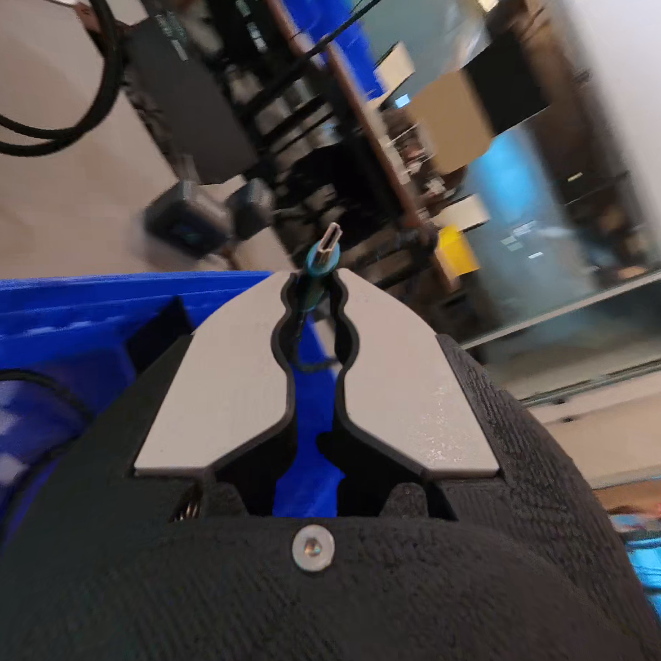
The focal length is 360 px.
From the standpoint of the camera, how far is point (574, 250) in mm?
3529

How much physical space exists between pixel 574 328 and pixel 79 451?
216.36 inches

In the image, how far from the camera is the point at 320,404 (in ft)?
1.279

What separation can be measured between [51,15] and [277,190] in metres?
2.067

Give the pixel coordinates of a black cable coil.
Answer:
(2, 52)

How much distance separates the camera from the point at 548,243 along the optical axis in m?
3.555

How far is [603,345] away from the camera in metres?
4.370

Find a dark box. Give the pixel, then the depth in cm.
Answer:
(188, 108), 50.5 cm

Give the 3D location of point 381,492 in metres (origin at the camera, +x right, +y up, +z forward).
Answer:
(0.010, -0.031, 0.076)

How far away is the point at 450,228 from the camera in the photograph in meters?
2.018

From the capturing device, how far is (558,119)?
315.6cm

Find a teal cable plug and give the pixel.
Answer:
[321,253]

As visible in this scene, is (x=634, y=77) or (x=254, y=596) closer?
(x=254, y=596)

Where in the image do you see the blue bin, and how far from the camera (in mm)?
[25,313], 174 mm

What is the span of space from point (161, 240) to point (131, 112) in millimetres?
182

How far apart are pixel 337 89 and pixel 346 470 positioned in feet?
5.777

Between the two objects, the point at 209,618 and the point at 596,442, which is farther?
the point at 596,442

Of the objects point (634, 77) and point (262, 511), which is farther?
point (634, 77)

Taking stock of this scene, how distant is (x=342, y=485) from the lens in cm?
34.2

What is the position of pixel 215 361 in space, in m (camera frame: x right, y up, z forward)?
(-0.028, -0.007, 0.087)

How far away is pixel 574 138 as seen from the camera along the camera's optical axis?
3189 millimetres
